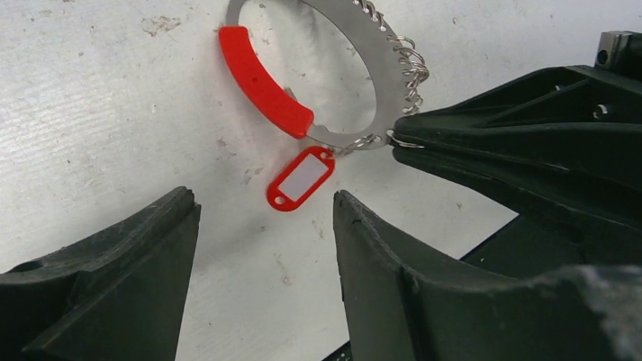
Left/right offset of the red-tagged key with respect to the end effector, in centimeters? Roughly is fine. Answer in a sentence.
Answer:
Taken left-right from the claw, the red-tagged key is located 2 cm right.
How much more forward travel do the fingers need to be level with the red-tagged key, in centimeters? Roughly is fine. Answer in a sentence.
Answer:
Ignoring sideways offset, the red-tagged key is ahead of the fingertips along the gripper's axis by 6 cm.
